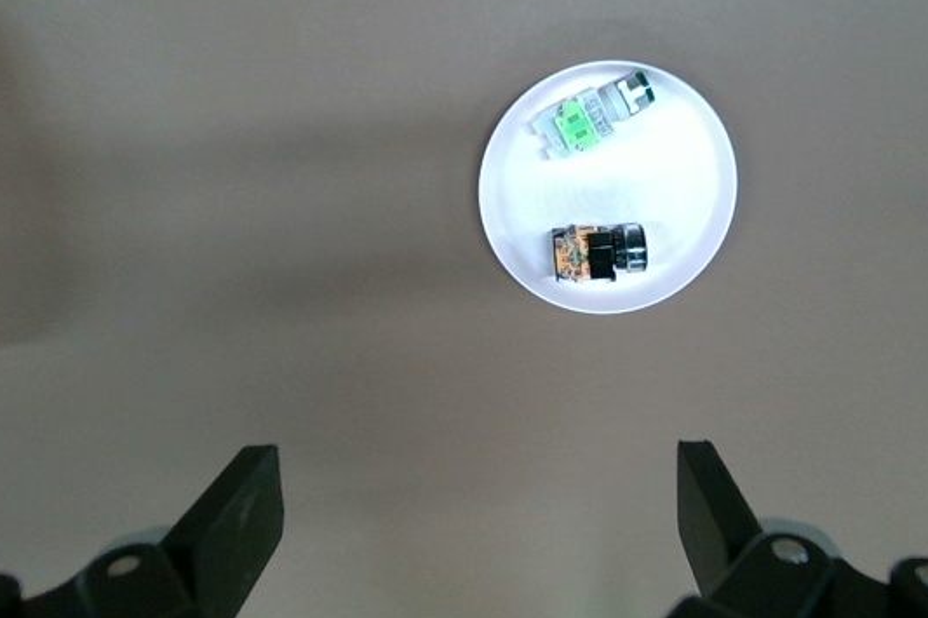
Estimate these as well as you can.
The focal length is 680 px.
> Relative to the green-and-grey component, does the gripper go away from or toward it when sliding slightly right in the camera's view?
toward
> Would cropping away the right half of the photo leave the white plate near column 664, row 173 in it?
no
